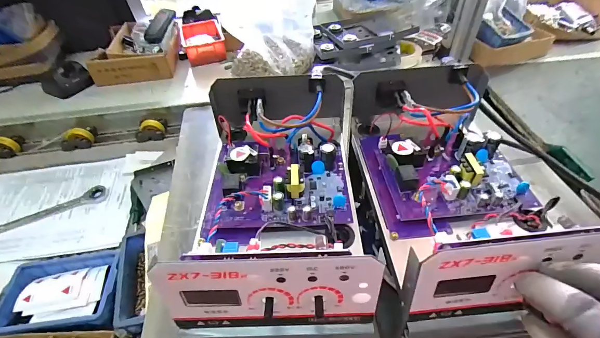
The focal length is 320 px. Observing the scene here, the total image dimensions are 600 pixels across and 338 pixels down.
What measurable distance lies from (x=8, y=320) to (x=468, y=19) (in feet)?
2.92

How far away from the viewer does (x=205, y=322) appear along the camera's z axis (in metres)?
0.24

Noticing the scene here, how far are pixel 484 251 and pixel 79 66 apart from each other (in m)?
0.86

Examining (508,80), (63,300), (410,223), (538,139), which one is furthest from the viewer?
(508,80)

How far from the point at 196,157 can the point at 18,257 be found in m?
0.32

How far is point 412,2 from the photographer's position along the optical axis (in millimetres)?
802

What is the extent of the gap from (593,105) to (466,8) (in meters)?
0.29

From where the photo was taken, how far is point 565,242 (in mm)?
201

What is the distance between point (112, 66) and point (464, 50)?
76.7cm

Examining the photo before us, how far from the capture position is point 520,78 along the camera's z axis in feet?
2.17

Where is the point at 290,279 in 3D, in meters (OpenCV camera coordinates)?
(-0.006, 0.072, 0.207)

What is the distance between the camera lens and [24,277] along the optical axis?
17.36 inches

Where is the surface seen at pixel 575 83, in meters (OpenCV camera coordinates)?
(0.538, -0.167, 0.623)

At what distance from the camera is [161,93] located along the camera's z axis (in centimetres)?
70.9

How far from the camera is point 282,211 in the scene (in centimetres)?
29.2

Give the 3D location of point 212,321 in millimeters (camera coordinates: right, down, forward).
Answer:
(-67, 117, 244)

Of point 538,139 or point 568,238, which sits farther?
point 538,139

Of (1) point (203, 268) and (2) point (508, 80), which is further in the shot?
(2) point (508, 80)

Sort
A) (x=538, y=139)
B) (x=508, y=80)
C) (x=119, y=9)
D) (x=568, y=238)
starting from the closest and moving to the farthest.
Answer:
(x=568, y=238), (x=538, y=139), (x=508, y=80), (x=119, y=9)

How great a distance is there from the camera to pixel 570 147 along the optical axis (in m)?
0.51

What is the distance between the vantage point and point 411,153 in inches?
12.16

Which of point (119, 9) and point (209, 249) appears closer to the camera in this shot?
point (209, 249)

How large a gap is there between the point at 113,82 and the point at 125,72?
3.9 cm
